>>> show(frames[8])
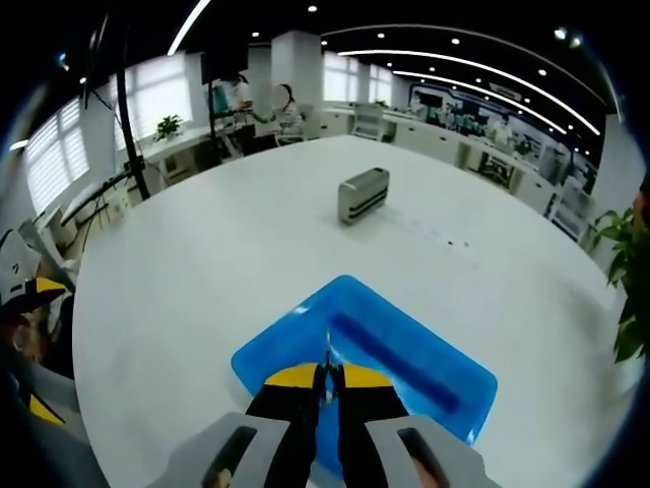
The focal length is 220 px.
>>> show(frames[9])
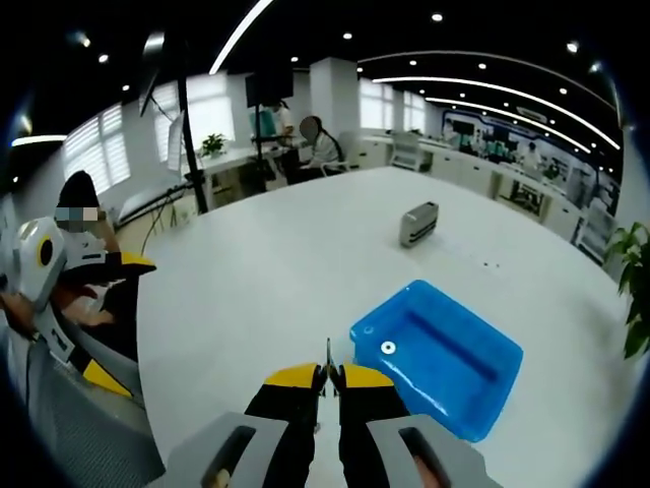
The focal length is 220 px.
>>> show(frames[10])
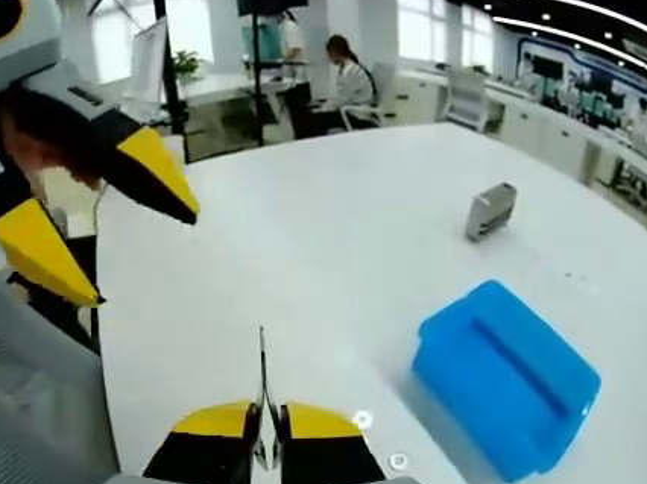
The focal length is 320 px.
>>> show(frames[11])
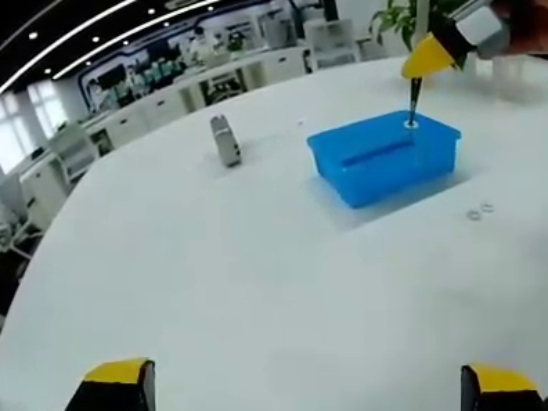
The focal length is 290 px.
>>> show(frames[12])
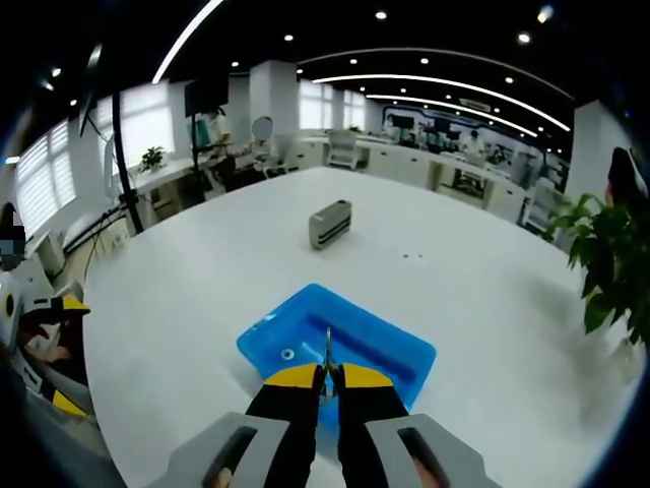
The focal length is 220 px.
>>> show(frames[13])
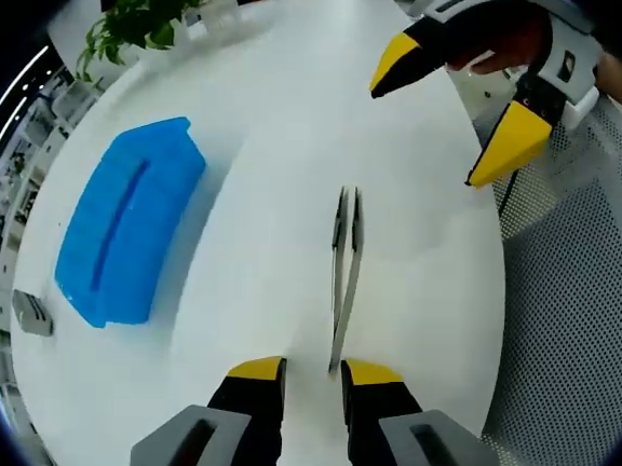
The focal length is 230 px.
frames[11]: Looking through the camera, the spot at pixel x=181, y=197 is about 47 cm away.
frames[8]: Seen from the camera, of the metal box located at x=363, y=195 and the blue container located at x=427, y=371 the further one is the metal box.
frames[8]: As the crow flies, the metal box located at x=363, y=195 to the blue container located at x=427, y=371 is 26 cm.
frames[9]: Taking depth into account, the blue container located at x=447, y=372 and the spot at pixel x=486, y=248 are 34 cm apart.
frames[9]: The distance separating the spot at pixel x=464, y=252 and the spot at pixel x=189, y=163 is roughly 93 cm.
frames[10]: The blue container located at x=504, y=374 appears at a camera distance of 26 cm.
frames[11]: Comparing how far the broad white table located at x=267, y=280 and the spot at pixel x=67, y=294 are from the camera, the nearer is the broad white table located at x=267, y=280.
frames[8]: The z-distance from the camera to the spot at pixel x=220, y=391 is 15 cm.
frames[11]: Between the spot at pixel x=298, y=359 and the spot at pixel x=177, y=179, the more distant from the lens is the spot at pixel x=177, y=179.
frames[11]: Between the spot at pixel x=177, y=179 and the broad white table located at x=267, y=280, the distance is 34 cm.
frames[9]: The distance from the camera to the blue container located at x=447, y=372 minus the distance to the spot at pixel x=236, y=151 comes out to -220 cm.
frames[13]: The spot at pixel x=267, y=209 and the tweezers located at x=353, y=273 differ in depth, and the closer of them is the tweezers located at x=353, y=273.
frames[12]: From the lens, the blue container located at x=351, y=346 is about 24 cm away.
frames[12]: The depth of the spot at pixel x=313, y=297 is 26 cm.
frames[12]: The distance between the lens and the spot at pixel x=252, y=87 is 288 cm.
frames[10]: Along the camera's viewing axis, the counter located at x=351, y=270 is 39 cm out.
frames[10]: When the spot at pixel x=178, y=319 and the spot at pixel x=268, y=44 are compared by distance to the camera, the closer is the spot at pixel x=178, y=319.
